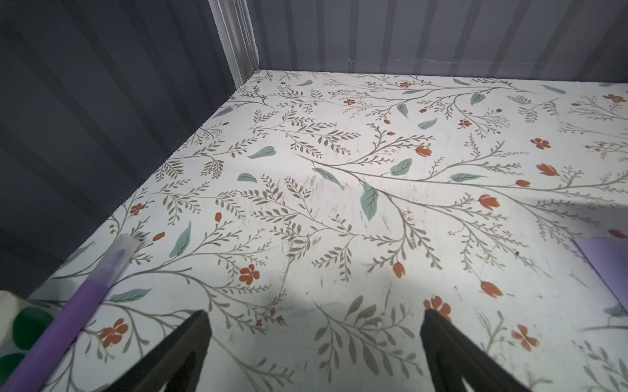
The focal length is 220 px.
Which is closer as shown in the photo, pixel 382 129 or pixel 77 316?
pixel 77 316

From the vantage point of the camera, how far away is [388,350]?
13.1 centimetres

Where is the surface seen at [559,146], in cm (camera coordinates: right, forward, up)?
(25.0, 22.3, 4.7)

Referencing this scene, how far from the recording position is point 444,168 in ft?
0.72

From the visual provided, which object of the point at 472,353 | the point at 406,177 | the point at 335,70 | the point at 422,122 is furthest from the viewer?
the point at 335,70

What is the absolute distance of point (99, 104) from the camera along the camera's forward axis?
9.66 inches

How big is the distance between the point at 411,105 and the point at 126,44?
1.180 feet

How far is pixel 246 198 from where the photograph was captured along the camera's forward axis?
219 mm

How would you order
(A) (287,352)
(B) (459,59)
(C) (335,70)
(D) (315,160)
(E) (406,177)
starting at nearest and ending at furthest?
(A) (287,352), (E) (406,177), (D) (315,160), (B) (459,59), (C) (335,70)

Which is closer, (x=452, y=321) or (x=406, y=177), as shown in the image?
(x=452, y=321)

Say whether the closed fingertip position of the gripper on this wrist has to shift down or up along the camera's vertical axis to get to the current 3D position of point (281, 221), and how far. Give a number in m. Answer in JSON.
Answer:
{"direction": "up", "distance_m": 0.028}

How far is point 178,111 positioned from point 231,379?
34.0 centimetres

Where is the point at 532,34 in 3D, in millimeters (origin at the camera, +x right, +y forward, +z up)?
(309, 309, 213)

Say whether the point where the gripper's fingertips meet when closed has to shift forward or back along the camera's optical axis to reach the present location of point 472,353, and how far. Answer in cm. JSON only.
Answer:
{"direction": "back", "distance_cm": 2.6}

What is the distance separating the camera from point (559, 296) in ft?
0.46

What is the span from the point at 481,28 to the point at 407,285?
37.9 centimetres

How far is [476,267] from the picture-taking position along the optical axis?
0.515 feet

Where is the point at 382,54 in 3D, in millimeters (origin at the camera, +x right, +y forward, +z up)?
(120, 382, 229)

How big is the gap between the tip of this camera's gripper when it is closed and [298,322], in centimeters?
5.8

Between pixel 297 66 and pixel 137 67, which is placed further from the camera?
pixel 297 66

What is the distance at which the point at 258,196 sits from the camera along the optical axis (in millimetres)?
220

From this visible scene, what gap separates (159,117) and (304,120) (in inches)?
8.08

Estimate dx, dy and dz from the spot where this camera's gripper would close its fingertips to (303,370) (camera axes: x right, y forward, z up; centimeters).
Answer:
(-0.6, 3.4, -4.6)

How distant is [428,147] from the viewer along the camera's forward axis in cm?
24.1

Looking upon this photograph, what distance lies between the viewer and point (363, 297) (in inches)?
5.96

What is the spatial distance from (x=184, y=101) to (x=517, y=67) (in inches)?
20.43

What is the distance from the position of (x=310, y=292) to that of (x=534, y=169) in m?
0.23
